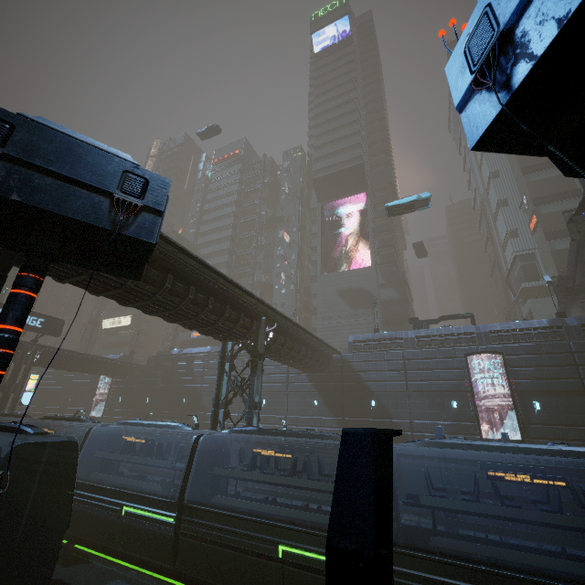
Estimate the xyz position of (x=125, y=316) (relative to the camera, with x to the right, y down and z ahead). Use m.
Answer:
(-37.85, 5.50, 66.38)

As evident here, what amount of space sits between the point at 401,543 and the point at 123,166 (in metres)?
14.6

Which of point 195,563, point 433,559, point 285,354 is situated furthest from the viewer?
point 285,354

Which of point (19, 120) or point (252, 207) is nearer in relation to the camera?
point (19, 120)

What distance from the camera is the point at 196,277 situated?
13.9m

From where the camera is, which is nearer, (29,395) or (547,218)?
(29,395)

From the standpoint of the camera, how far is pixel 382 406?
26562 millimetres

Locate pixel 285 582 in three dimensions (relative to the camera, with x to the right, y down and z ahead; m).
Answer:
(-0.23, 9.77, 9.85)

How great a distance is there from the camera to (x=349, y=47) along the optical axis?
62.8 meters

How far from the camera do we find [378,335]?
2975cm

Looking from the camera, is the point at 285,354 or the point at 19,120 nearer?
the point at 19,120

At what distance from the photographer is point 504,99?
2.33 meters

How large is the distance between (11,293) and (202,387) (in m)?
35.3

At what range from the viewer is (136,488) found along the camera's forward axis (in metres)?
16.3

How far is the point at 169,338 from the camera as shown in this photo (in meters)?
57.8

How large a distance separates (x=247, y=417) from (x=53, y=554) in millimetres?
9241

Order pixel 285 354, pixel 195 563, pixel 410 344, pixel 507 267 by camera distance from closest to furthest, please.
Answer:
1. pixel 195 563
2. pixel 285 354
3. pixel 410 344
4. pixel 507 267

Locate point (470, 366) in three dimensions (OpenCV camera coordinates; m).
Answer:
(14.93, 6.18, 24.56)

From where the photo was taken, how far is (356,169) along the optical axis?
4941cm

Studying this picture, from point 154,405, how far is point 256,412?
89.6ft

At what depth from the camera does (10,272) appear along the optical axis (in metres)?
47.6

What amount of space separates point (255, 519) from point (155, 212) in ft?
38.1

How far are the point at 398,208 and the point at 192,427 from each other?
88.4 ft
